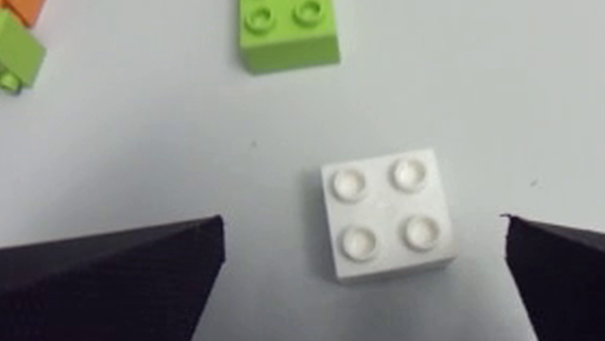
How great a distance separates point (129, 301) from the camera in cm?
7.7

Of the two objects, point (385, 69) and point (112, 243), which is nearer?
point (112, 243)

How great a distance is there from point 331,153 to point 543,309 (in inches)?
3.28

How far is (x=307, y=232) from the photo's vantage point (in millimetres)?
147

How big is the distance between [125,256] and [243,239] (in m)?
0.074

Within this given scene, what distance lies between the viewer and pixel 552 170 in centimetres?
14.1

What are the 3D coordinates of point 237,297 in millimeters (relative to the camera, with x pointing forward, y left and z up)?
(144, 20, -38)

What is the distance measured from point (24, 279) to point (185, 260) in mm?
46

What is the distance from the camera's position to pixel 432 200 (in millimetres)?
126

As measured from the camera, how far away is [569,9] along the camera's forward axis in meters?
0.158

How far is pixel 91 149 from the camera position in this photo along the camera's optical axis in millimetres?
168

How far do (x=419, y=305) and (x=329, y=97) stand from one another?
0.239ft

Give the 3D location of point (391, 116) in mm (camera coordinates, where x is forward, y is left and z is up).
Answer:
(155, -29, 17)

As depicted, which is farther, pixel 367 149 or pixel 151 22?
pixel 151 22

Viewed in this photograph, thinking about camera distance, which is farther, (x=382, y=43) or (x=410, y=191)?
(x=382, y=43)

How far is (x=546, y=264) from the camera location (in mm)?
90

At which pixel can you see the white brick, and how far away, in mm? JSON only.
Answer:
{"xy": [387, 213], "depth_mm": 126}

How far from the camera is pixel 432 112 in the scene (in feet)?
0.504
